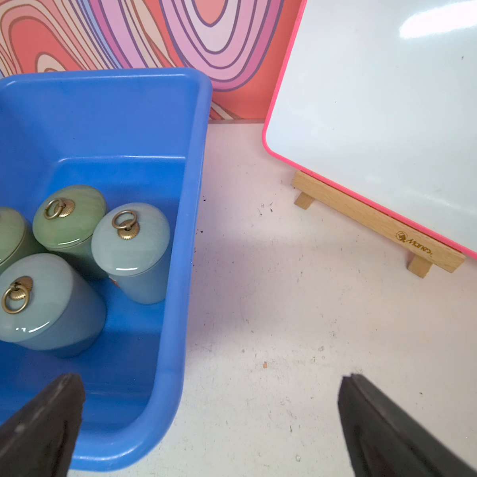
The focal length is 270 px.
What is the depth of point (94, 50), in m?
0.451
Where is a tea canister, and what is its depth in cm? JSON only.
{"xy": [44, 309], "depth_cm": 23.7}
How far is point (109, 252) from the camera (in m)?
0.260
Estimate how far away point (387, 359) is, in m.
0.285
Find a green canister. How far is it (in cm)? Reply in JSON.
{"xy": [68, 216], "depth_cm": 28.3}
